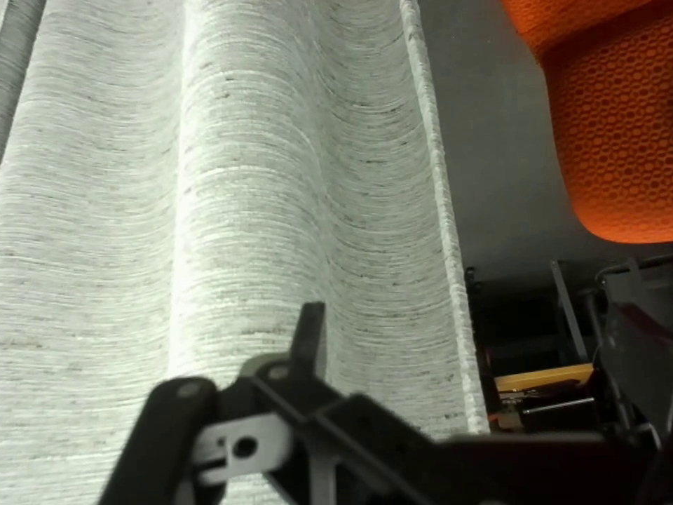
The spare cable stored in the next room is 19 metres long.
Work out which of point <134, 362> and point <226, 444> is closer to the camera. Answer: point <226, 444>
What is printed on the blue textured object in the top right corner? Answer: It's orange, not blue, with no visible print.
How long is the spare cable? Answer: The spare cable is 19 metres long.
The point @ <249, 176> — depth? Answer: 24.5 centimetres
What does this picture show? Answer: A dark gripper reaches in front of a large, wavy sheet of pale, finely lined fabric, with an orange textured object and some dark equipment off to the right.
